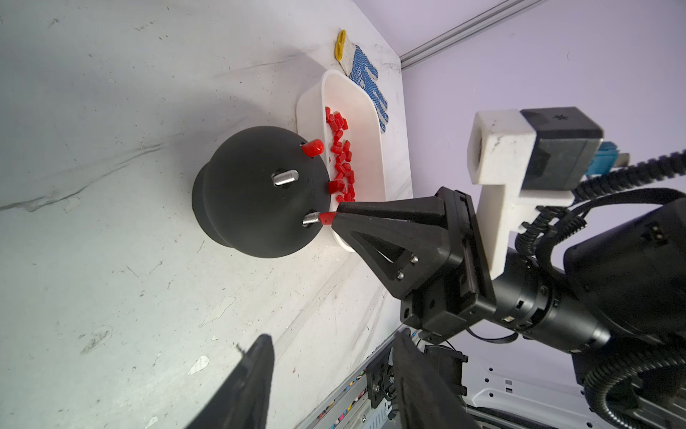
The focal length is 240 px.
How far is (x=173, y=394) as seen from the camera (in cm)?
21.1

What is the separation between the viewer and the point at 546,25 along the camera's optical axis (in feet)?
1.946

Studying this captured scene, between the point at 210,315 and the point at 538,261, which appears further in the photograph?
the point at 210,315

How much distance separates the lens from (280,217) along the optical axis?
0.192 meters

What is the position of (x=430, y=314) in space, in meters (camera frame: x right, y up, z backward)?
(0.063, -0.065, -0.163)

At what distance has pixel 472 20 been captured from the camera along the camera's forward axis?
2.187 feet

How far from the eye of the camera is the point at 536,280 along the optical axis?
17.0 cm

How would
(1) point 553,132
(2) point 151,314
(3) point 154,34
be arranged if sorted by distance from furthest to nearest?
(3) point 154,34 → (2) point 151,314 → (1) point 553,132

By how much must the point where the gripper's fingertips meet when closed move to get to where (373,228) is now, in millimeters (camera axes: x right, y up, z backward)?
(26, 39, -79)

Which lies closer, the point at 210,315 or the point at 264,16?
the point at 210,315

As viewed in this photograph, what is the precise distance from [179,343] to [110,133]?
0.582 ft

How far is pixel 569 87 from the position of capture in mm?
571

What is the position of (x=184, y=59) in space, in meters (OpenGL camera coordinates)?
(-0.156, 0.146, -0.246)

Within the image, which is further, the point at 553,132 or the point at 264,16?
the point at 264,16

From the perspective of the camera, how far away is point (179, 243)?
22.6cm

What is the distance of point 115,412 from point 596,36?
97.7 cm

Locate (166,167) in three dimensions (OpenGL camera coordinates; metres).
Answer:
(-0.159, 0.038, -0.224)

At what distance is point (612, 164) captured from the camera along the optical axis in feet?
0.388

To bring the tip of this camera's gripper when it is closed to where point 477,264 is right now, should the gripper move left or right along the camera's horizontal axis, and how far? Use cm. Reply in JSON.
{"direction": "right", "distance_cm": 9.1}

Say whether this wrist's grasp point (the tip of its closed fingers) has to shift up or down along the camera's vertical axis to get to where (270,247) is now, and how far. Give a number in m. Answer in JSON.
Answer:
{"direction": "up", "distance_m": 0.022}

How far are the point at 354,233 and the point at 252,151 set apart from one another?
0.099m

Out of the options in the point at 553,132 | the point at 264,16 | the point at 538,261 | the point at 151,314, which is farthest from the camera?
the point at 264,16

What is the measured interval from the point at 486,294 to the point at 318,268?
0.857 ft

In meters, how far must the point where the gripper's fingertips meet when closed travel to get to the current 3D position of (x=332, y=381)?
0.341

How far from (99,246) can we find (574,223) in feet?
1.075

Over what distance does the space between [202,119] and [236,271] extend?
15.6cm

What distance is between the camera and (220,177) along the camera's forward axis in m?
0.189
